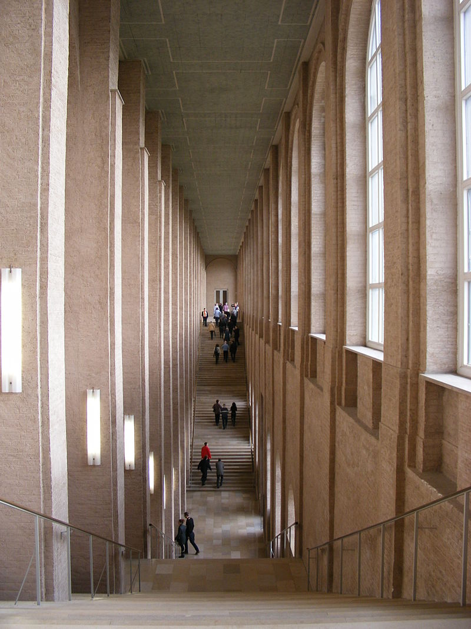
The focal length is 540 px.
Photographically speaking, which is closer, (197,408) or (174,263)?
(174,263)

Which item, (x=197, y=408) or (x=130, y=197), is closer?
(x=130, y=197)

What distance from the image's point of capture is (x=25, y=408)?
5.08 meters

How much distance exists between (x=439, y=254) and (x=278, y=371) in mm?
10109

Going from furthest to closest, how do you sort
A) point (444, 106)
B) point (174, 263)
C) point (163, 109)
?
1. point (174, 263)
2. point (163, 109)
3. point (444, 106)

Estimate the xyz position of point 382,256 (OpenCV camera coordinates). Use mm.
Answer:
(1814, -717, 6637)

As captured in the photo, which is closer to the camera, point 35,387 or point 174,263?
point 35,387

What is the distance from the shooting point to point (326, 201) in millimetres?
8117

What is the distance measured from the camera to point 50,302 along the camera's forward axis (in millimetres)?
5168

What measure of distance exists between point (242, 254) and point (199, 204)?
1243 cm

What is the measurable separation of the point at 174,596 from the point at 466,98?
6158 millimetres

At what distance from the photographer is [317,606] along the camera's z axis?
171 inches

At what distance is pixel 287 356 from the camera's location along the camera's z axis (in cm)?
1275

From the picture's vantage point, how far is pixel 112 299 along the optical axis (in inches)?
313

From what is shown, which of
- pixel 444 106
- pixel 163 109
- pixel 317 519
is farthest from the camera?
pixel 163 109

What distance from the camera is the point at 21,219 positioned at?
5.03m

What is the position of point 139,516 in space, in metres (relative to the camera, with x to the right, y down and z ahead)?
(-1.92, 4.01, 10.75)

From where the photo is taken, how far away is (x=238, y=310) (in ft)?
147

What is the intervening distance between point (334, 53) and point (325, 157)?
4.64 ft

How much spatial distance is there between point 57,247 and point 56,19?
218 cm

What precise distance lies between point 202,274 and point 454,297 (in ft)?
127

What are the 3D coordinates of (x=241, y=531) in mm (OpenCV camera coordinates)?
(217, 7617, 18969)

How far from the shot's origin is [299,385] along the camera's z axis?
1047 cm
